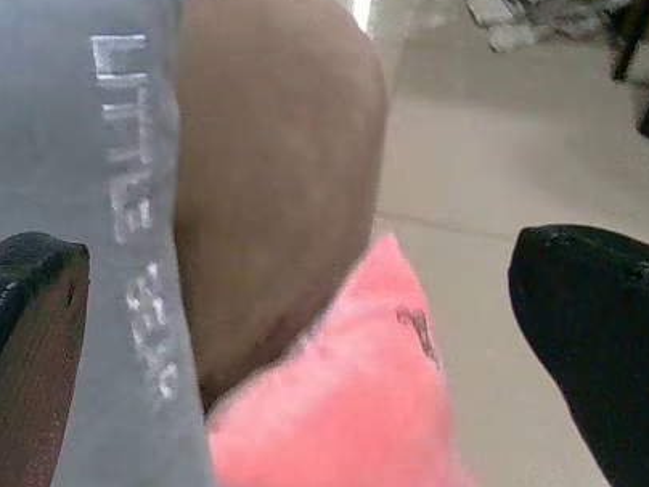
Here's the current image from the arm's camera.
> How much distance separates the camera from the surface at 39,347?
The range from the camera to the surface at 39,347 is 0.075m.
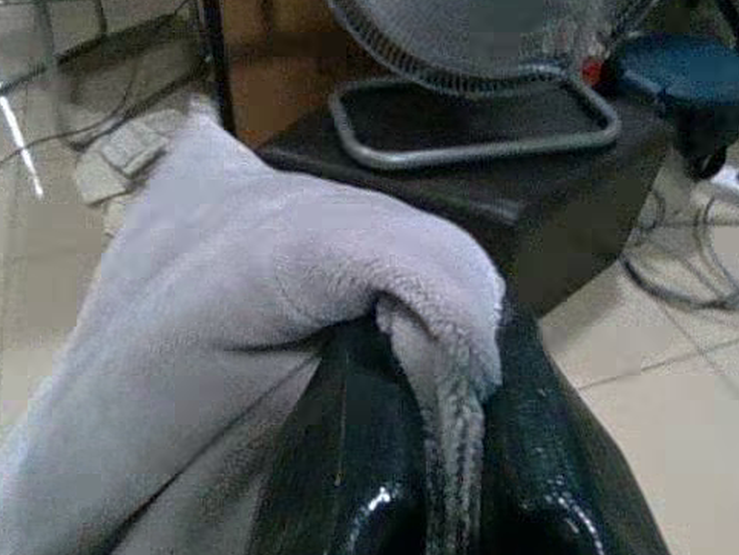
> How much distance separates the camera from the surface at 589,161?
The range from the camera to the surface at 589,161 is 0.850m.
